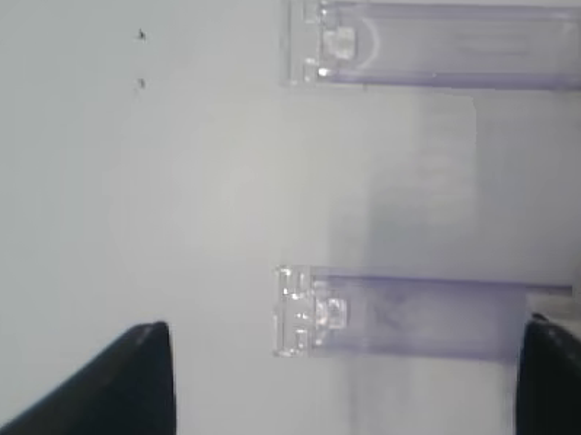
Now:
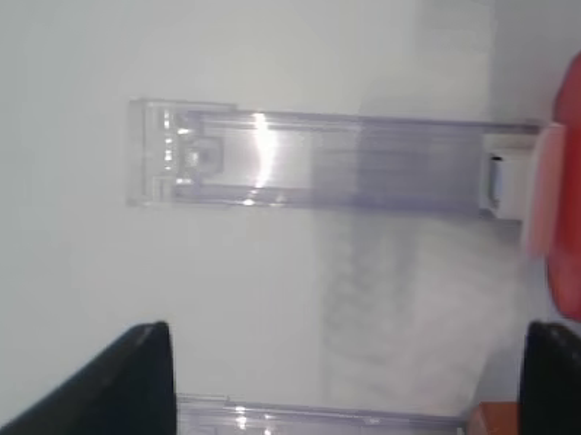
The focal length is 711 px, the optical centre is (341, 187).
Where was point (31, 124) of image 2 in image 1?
[191, 21]
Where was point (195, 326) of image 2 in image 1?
[331, 200]
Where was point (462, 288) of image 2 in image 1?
[571, 155]
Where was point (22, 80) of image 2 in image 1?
out of view
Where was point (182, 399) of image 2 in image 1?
[317, 270]
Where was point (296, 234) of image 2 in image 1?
[422, 112]
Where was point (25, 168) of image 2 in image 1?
[184, 59]
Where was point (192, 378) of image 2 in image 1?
[327, 250]
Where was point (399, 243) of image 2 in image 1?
[514, 116]
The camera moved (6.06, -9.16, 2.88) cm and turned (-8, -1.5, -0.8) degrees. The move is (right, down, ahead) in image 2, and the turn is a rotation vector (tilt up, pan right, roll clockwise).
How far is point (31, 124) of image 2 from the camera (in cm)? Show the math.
Match in image 1: (191, 21)
Lens distortion: small
Corrected for the turn = (191, 21) rotated by (8, 1.5, 0.8) degrees = (207, -89)
Shift in y = -89 − 124 = -213 px
Pixels from centre = -89 − 187 = -276 px
Depth = (focal length × move down − pixels from centre × move ahead) ÷ shift = (711 × (-9.16) − (-276) × 2.88) ÷ (-213) = (-6512.76 − (-794.88)) ÷ (-213) = -5717.88 ÷ (-213) = 26.8 cm
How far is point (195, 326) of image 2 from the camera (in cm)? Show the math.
Match in image 1: (331, 200)
Lens distortion: small
Corrected for the turn = (331, 200) rotated by (8, 1.5, 0.8) degrees = (350, 100)
Shift in y = 100 − 326 = -226 px
Pixels from centre = 100 − 187 = -87 px
Depth = (focal length × move down − pixels from centre × move ahead) ÷ shift = (711 × (-9.16) − (-87) × 2.88) ÷ (-226) = (-6512.76 − (-250.56)) ÷ (-226) = -6262.2 ÷ (-226) = 27.7 cm
